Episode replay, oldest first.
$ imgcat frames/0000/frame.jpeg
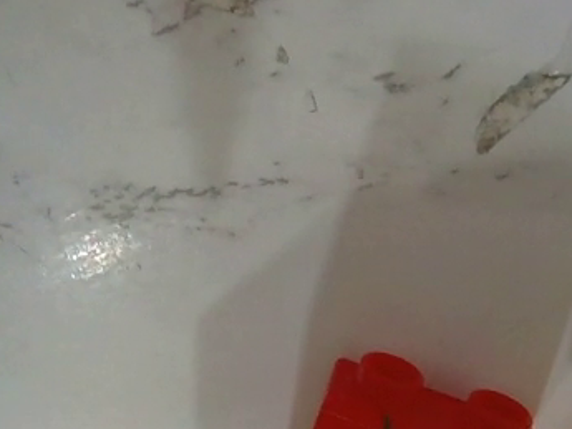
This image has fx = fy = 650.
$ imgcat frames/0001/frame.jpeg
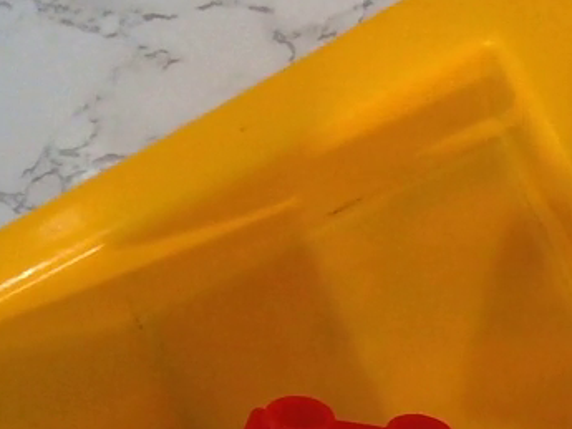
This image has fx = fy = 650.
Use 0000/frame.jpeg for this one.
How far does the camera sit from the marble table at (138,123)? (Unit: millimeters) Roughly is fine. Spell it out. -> ninety-seven millimetres
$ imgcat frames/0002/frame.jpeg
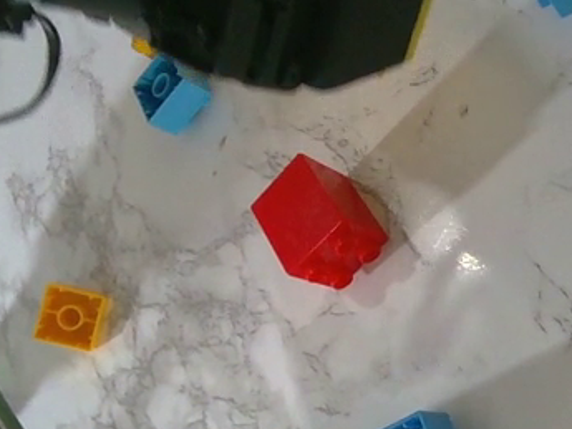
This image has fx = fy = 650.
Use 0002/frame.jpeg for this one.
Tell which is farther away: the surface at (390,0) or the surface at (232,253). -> the surface at (232,253)
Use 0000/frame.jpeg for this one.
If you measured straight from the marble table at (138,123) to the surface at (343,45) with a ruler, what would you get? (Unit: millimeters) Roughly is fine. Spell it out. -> thirty-one millimetres
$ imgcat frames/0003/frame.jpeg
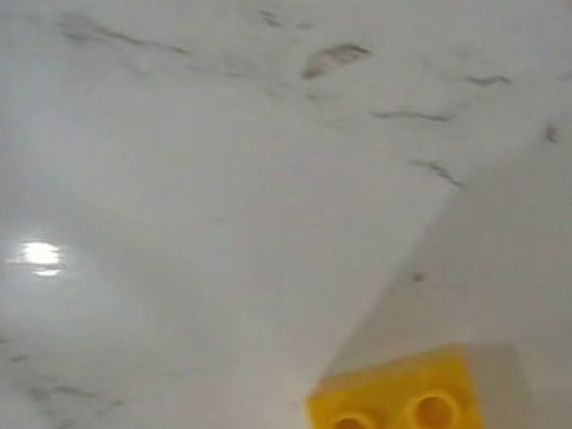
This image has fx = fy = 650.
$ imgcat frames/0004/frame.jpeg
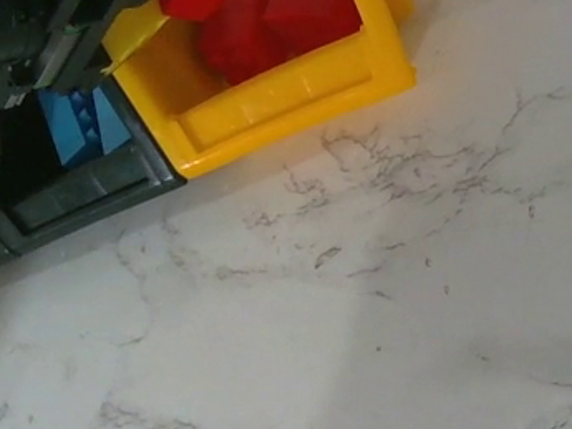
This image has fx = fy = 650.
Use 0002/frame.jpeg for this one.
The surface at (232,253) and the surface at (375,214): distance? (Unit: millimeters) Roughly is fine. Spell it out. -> eighty-one millimetres
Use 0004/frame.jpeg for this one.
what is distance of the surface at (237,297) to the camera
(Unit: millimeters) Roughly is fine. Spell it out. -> three hundred fourteen millimetres
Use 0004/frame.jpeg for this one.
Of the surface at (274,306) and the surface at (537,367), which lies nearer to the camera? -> the surface at (537,367)
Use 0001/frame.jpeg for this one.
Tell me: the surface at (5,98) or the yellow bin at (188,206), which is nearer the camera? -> the yellow bin at (188,206)
